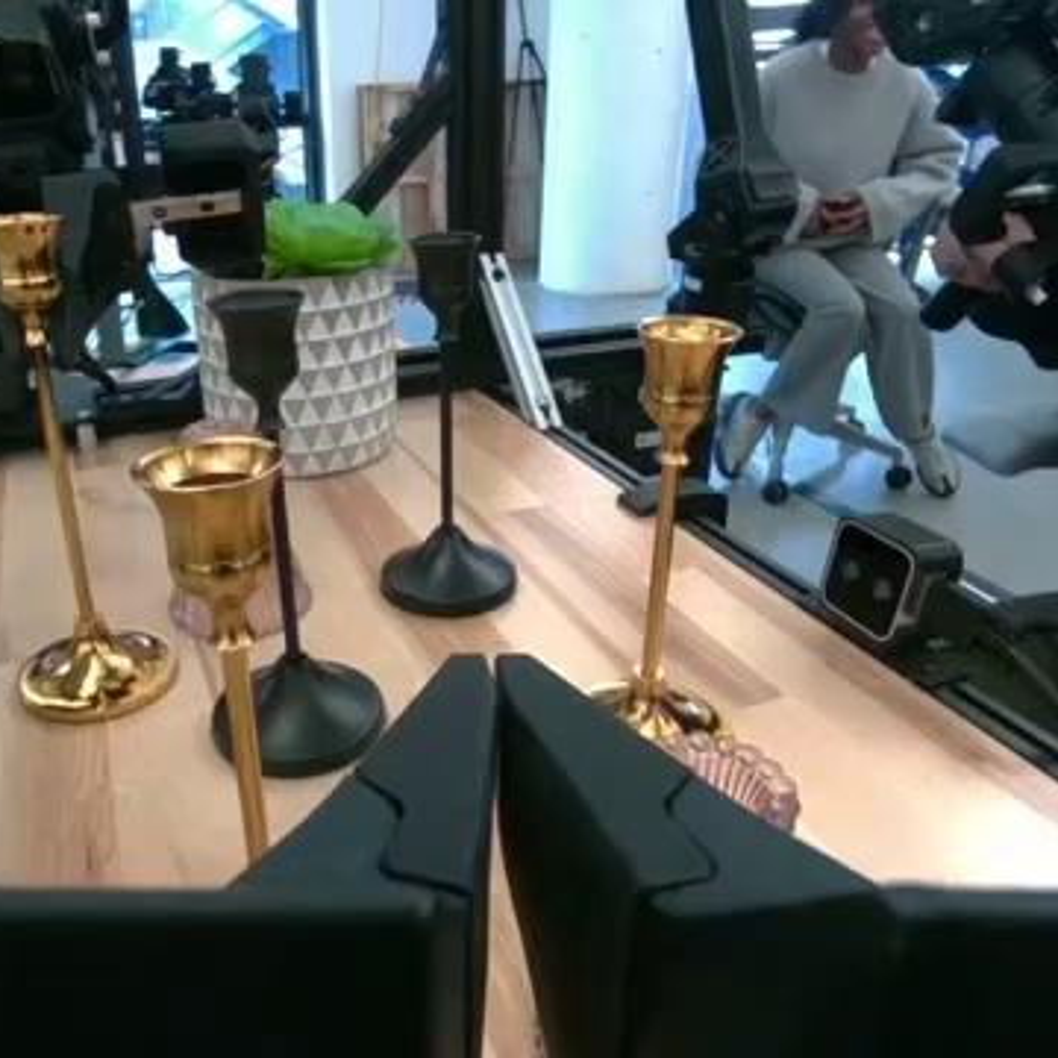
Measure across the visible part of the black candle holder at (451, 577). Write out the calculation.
Real span ~ 17.6 cm
Opposite edges: (449, 233), (449, 615)
Span in the image = 615 - 233 = 382 px
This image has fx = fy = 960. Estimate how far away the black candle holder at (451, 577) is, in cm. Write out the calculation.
Distance from the camera = focal length * real span / span in the image = 960 * 17.6 / 382 = 44.2 cm
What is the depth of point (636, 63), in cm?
388.4
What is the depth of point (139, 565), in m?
0.519
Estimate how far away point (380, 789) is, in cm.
7.2
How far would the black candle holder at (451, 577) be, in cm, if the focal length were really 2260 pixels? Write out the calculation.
Distance from the camera = focal length * real span / span in the image = 2260 * 17.6 / 382 = 104.1 cm
